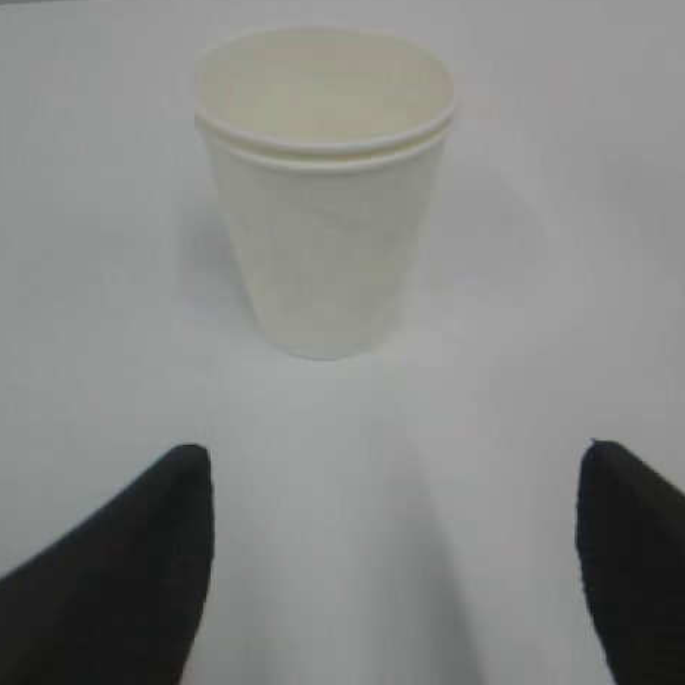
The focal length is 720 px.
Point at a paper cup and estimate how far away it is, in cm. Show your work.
Pixel: (326, 121)
Edges: (302, 27), (391, 328)
Span in pixels = sqrt((391 - 302)**2 + (328 - 27)**2) = 314 px
Physical span ~ 9.8 cm
Distance = focal length * physical span / span in pixels = 720 * 9.8 / 314 = 22.5 cm
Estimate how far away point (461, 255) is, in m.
0.279
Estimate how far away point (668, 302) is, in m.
0.263
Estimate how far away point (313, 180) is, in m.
0.181
